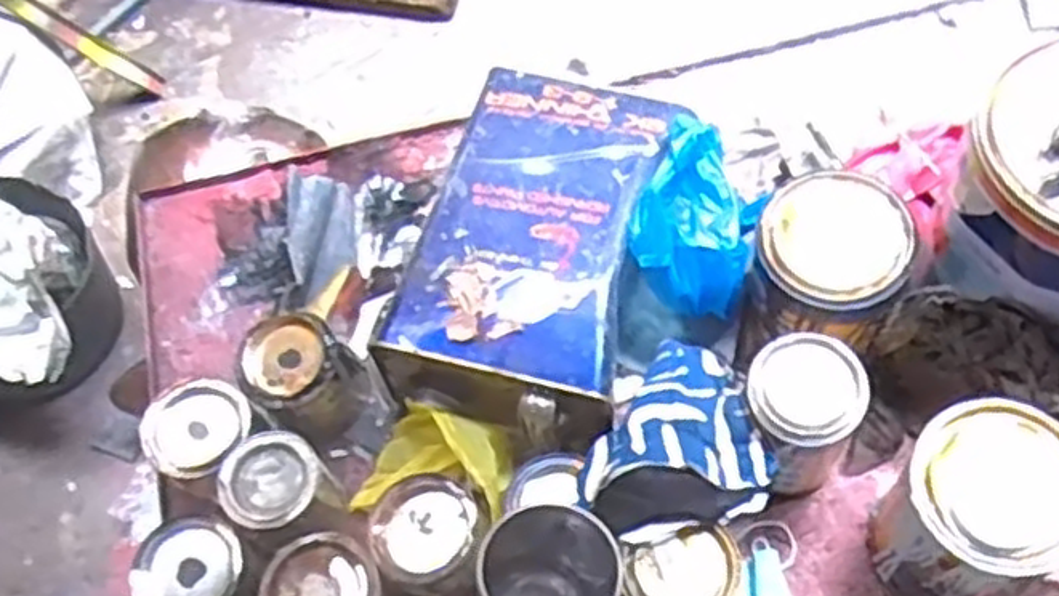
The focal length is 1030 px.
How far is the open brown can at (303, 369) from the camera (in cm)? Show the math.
Edge pixels: (255, 325), (353, 424)
Physical span ≈ 10.1 cm
Span in the image = √((353 − 255)² + (424 − 325)²) = 139 px
Depth = focal length × physical span ÷ span in the image = 1030 × 10.1 ÷ 139 = 74.8 cm
